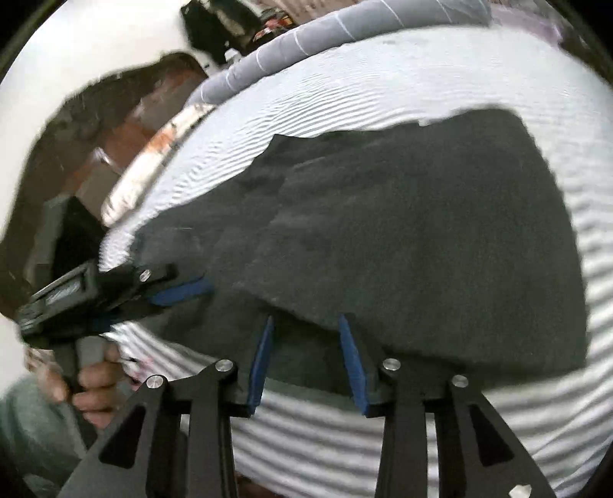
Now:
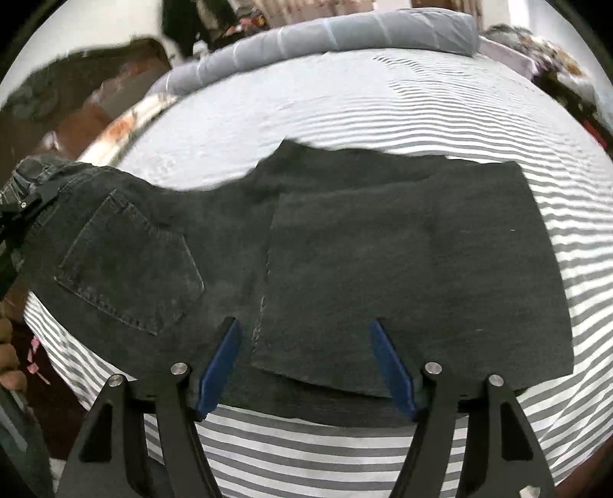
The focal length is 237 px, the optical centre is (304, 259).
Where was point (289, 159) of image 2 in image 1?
[277, 153]
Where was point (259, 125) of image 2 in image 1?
[268, 125]
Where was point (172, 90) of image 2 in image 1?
[208, 100]
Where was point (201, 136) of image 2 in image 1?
[225, 141]
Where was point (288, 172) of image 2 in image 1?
[274, 165]
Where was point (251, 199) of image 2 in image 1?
[244, 192]
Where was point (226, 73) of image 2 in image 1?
[255, 78]
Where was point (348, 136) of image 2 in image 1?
[336, 123]
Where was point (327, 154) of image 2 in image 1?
[308, 143]
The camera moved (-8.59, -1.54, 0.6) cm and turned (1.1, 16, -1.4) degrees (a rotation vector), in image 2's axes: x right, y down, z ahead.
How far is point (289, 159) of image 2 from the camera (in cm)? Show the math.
Match in image 1: (277, 153)
Lens distortion: too large to triangulate
Depth by eye: about 24.4 cm
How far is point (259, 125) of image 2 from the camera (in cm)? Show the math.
Match in image 1: (268, 125)
Lens distortion: too large to triangulate
Depth by eye: about 34.6 cm
